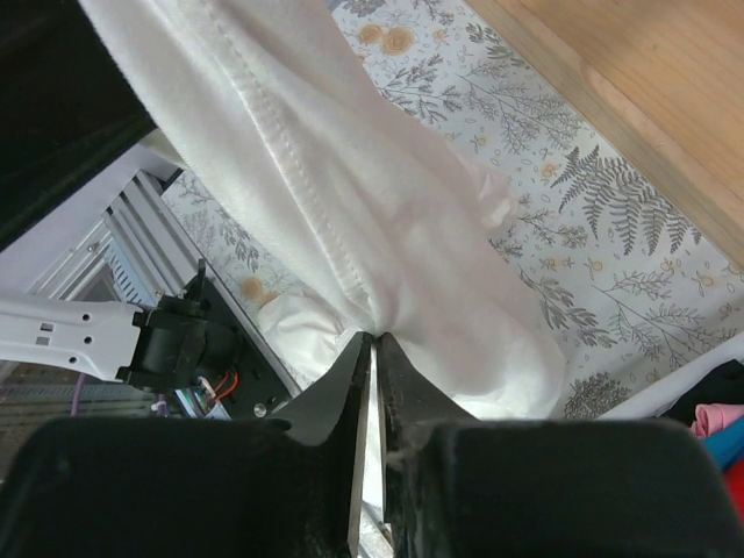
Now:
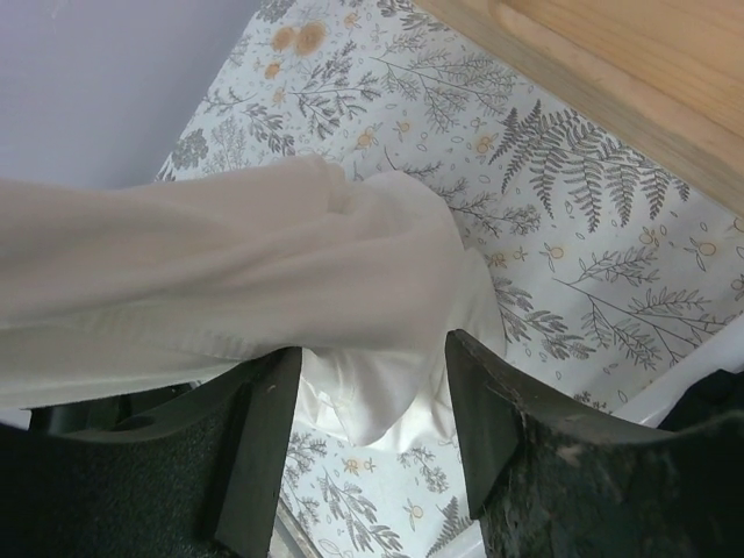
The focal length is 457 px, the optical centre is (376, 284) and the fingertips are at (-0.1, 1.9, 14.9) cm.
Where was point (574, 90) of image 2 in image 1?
[634, 146]
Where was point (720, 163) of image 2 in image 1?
[735, 225]
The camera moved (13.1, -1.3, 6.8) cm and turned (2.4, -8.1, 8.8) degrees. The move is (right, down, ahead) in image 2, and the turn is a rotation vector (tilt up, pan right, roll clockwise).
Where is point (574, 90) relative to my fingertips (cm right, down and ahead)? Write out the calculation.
Match in image 1: (634, 146)
Lens distortion: small
With the camera's turn undone = (634, 146) rotated by (-2.4, 8.1, -8.8) degrees = (697, 109)
Shift in x = 697 - 574 = 123 px
Pixels from centre = 697 - 376 = 321 px
Depth = (focal length * move right - pixels from centre * move ahead) / shift = (457 * 13.1 - 321 * 6.8) / 123 = (5986.7 - 2182.8) / 123 = 3803.9 / 123 = 30.9 cm
Right of the camera ≈ 13.7 cm
Down from the camera ≈ -13.4 cm
From the fingertips = (right, down, depth) - fingertips = (13.7, -13.4, 30.9) - (-0.1, 1.9, 14.9) = (13.8, -15.3, 16.0) cm
Would closing now pinch that exact spot? no
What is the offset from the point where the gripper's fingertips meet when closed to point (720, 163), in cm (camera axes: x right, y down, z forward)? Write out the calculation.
Match in image 1: (735, 225)
Lens distortion: small
With the camera's turn undone = (735, 225) rotated by (-2.4, 8.1, -8.8) degrees = (835, 171)
Shift in x = 835 - 720 = 115 px
Pixels from centre = 835 - 376 = 459 px
Depth = (focal length * move right - pixels from centre * move ahead) / shift = (457 * 13.1 - 459 * 6.8) / 115 = (5986.7 - 3121.2) / 115 = 2865.5 / 115 = 24.9 cm
Right of the camera ≈ 19.0 cm
Down from the camera ≈ -6.7 cm
From the fingertips = (right, down, depth) - fingertips = (19.0, -6.7, 24.9) - (-0.1, 1.9, 14.9) = (19.1, -8.6, 10.0) cm
Would closing now pinch that exact spot? no
